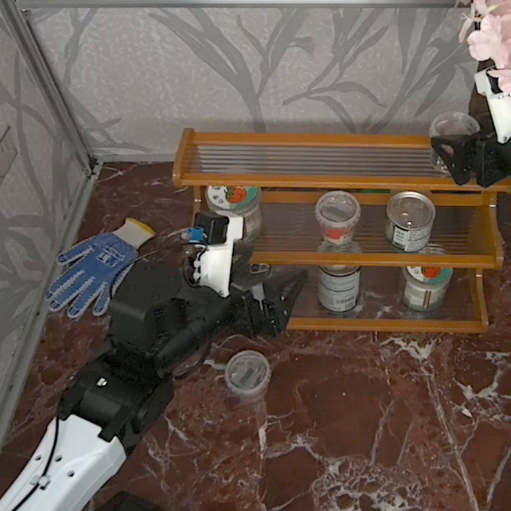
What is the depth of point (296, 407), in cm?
88.8
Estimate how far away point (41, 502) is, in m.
0.459
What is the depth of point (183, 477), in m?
0.823
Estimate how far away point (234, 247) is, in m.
0.628
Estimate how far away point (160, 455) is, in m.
0.842
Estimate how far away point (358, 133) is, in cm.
122.7
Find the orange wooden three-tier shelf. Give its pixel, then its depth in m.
(384, 237), 0.894 m
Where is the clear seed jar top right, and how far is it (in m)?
(447, 123), 0.801 m
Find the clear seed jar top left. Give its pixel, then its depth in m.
(247, 371), 0.866 m
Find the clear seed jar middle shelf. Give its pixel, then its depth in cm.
(337, 211), 86.8 cm
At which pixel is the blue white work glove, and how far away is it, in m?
(99, 260), 1.061 m
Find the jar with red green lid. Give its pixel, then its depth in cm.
(234, 201), 85.0 cm
